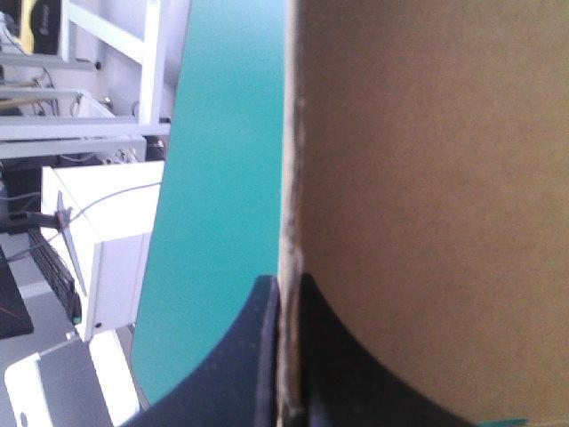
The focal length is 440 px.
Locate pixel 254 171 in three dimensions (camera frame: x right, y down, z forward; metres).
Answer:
(-0.024, -0.019, 0.406)

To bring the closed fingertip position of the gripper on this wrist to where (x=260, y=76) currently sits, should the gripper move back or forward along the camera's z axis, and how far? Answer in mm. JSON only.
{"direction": "forward", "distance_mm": 262}

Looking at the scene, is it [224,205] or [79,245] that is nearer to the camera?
[224,205]

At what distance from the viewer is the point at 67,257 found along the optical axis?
5.033 feet

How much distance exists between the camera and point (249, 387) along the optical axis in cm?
6.8

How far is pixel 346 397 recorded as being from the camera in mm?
65

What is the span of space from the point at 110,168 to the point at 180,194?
4.559 feet

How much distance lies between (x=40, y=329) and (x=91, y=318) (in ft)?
4.26

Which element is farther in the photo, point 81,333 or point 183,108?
point 81,333

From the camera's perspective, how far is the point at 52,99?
2755 mm

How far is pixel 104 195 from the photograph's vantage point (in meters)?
1.59

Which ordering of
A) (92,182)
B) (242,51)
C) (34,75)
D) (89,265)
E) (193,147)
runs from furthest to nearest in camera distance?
(34,75) → (92,182) → (89,265) → (193,147) → (242,51)

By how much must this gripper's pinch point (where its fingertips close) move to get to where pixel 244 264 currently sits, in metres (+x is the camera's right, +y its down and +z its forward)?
(-0.038, 0.041, 0.317)

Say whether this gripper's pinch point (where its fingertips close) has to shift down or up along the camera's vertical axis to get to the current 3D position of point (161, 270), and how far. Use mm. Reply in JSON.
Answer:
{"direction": "down", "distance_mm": 72}

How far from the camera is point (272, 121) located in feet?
1.24

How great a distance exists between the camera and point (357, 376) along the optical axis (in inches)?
2.78

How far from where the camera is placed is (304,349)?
0.08 metres

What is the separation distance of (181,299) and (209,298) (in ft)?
0.21

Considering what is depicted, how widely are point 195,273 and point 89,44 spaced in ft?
8.60

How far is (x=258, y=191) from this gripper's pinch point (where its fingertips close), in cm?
28.9

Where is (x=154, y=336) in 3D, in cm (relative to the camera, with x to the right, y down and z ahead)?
(-17.5, 20.1, 61.1)

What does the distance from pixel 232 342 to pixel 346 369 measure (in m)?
0.02

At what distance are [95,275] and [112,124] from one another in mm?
743

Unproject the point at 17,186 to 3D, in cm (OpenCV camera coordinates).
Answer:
(-126.9, -2.6, 213.9)

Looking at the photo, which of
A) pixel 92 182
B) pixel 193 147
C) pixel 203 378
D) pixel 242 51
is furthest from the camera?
pixel 92 182

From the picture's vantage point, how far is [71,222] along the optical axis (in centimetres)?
149.6
